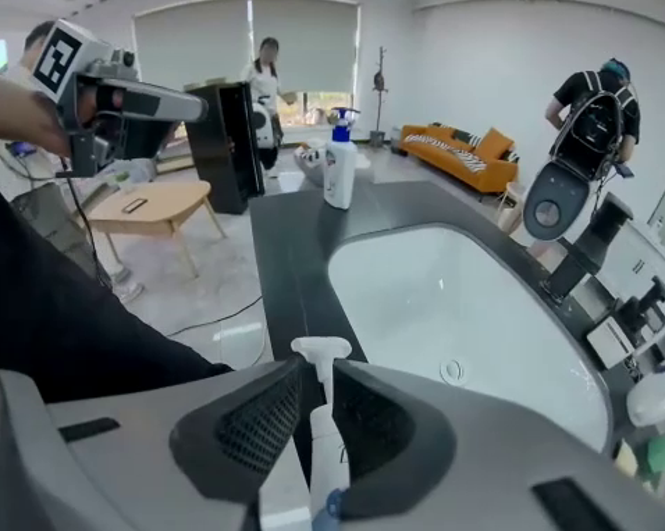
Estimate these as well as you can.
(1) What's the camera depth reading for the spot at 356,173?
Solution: It's 2.00 m away.
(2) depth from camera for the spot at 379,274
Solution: It's about 0.34 m away.
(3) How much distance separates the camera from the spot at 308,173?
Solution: Maybe 2.08 m.
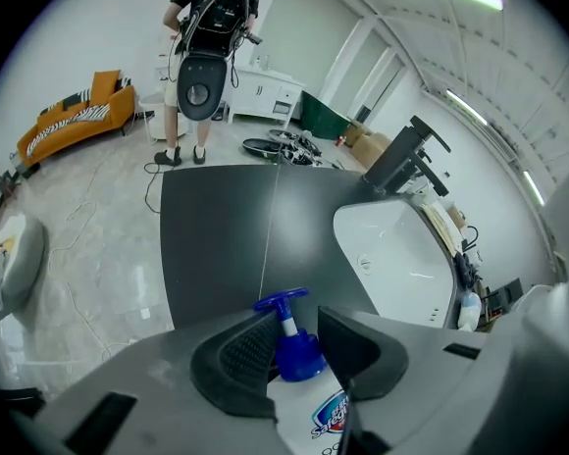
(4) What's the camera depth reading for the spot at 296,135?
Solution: It's 1.96 m away.
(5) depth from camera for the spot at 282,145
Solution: It's about 1.59 m away.
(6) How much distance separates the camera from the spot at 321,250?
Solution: Maybe 0.16 m.
